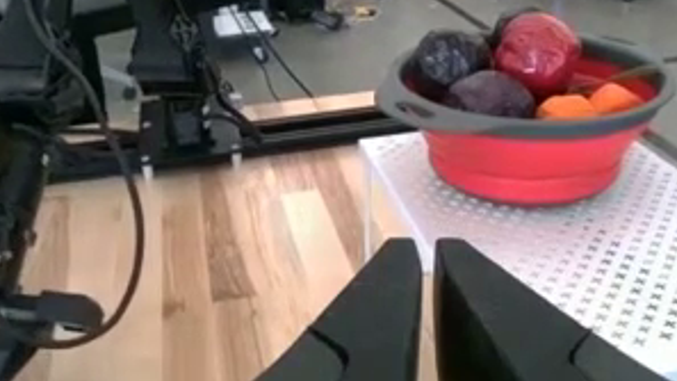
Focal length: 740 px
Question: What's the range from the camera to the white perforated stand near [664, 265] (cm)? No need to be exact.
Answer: 45 centimetres

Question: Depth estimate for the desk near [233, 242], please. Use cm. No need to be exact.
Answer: 76 centimetres

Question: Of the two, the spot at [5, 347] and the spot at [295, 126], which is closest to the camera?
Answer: the spot at [5, 347]

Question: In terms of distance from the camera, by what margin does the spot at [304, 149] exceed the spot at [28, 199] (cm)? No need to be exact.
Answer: 40 centimetres

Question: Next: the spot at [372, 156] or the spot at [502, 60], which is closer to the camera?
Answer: the spot at [502, 60]

